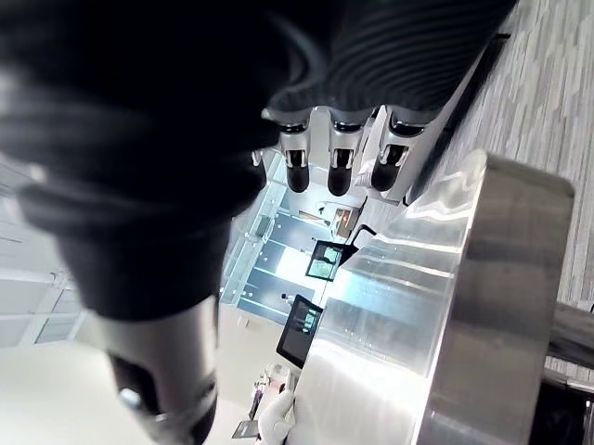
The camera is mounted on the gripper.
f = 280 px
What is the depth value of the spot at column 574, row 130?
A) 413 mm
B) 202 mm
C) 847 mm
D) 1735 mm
C
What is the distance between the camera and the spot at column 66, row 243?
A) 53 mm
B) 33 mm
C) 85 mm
A
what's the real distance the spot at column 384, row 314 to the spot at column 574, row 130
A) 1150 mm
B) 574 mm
A
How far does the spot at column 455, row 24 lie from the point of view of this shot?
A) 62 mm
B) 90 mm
A
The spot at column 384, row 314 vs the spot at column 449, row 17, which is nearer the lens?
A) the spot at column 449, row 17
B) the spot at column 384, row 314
A
